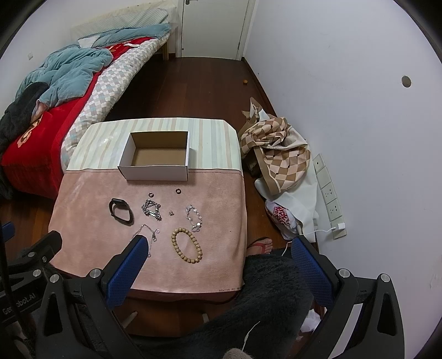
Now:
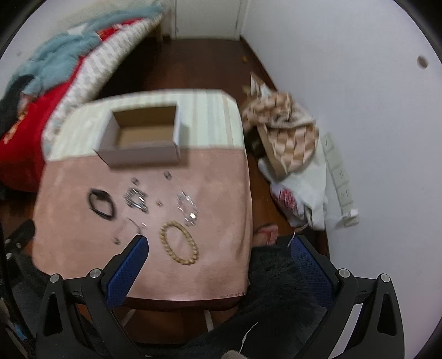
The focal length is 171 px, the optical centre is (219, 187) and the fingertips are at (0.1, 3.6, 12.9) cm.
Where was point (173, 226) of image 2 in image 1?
[182, 232]
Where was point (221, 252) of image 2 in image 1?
[220, 254]
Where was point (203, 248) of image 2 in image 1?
[206, 250]
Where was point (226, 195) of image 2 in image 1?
[224, 208]
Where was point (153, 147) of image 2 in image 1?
[167, 167]
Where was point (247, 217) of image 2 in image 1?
[242, 227]
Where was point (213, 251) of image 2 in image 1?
[214, 253]
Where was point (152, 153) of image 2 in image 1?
[166, 172]
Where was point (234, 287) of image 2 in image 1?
[230, 283]
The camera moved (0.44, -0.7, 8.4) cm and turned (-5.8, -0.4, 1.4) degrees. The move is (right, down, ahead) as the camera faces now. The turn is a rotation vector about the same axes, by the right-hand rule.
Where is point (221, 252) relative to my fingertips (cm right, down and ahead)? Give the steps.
In image 1: (220, 254)
Lens distortion: small
With the camera's turn undone = (220, 254) rotated by (5.8, 0.4, -1.4) degrees = (223, 235)
Disparity in y = 235 - 252 = -17 px
Pixels from centre = 235 - 187 = 48 px
Depth = (focal length * move down - pixels from centre * move ahead) / disparity = (171 * (-0.7) - 48 * 8.4) / (-17) = (-119.7 - 403.2) / (-17) = -522.9 / (-17) = 30.8 cm
Right of the camera ~ 0.3 cm
Down from the camera ~ 12.3 cm
Offset = (right, down, depth) - fingertips = (0.3, 12.3, 30.8) - (0.1, 3.6, 12.9) = (0.2, 8.7, 17.9) cm
Would closing now pinch that exact spot? no
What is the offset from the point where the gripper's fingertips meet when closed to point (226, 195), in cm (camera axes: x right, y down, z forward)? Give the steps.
In image 1: (224, 208)
Lens distortion: small
With the camera's turn undone = (224, 208) rotated by (5.8, 0.4, -1.4) degrees = (225, 190)
Disparity in y = 190 - 195 = -5 px, too small to triangulate
Estimated depth ~ 35.0 cm
Right of the camera ~ 1.3 cm
Down from the camera ~ 1.5 cm
Offset = (right, down, depth) - fingertips = (1.3, 1.5, 35.0) - (0.1, 3.6, 12.9) = (1.2, -2.1, 22.1) cm
Would closing now pinch that exact spot? no
